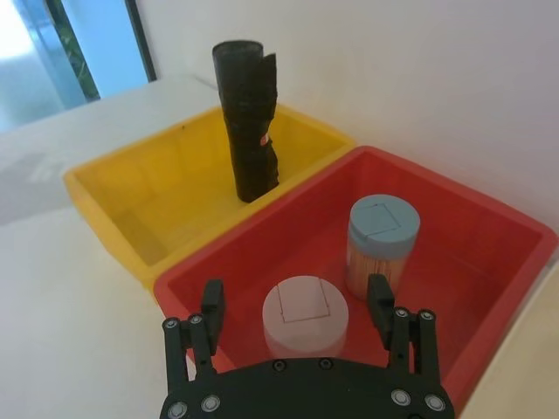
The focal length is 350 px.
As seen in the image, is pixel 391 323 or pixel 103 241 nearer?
pixel 391 323

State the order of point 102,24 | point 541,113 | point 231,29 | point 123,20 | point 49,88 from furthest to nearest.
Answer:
point 49,88, point 102,24, point 123,20, point 231,29, point 541,113

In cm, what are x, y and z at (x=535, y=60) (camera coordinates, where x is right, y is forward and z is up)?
(18.9, 25.2, 10.9)

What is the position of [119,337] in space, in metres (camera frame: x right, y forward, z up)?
(-0.132, 0.282, -0.106)

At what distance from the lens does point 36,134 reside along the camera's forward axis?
0.534 m

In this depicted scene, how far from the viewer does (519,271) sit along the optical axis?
0.223 m

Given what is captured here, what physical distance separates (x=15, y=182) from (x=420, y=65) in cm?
50.3

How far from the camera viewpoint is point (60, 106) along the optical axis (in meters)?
2.096

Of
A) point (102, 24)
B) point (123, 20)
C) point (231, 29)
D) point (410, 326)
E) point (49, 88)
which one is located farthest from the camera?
point (49, 88)

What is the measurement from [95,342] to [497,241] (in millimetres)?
336

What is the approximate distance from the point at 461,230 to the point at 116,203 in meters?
0.347

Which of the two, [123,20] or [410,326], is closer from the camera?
[410,326]

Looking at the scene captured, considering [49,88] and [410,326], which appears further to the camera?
[49,88]

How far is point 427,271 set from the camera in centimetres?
30.7

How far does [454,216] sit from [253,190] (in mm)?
197

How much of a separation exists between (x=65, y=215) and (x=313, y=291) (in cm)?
32.8

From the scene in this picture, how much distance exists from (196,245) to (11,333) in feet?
0.610

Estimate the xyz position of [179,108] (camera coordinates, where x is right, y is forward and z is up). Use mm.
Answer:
(-166, 569, 166)

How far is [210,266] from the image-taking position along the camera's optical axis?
256 mm

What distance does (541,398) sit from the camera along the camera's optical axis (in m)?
0.231

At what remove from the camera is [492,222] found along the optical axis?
0.271 metres

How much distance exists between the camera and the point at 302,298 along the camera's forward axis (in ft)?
0.676

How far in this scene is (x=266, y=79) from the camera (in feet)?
0.951
